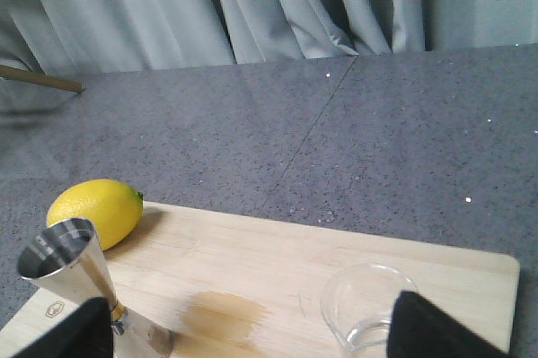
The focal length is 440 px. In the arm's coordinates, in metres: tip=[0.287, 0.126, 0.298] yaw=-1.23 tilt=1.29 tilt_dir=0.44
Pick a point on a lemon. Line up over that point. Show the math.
Lemon: pixel (110, 202)
Spot straight below the gripper: below the picture
Offset right in the picture ≈ -0.162 m
Offset up in the picture ≈ 0.239 m
Picture right, in the arm's axes = (cos(yaw), sin(yaw)) = (cos(-1.23), sin(-1.23)) = (0.334, -0.942)
Picture up, in the arm's axes = (-sin(yaw), cos(yaw)) = (0.942, 0.334)
Move = offset right * picture right + offset up * picture up = -0.162 * (0.334, -0.942) + 0.239 * (0.942, 0.334) = (0.171, 0.232) m
Target = tip + move = (0.287, 0.126) + (0.171, 0.232) = (0.458, 0.358) m
Length of the move = sqrt(0.171^2 + 0.232^2) = 0.288 m
Lined up before moving (within 0.02 m)? 0.288 >= 0.02, so no
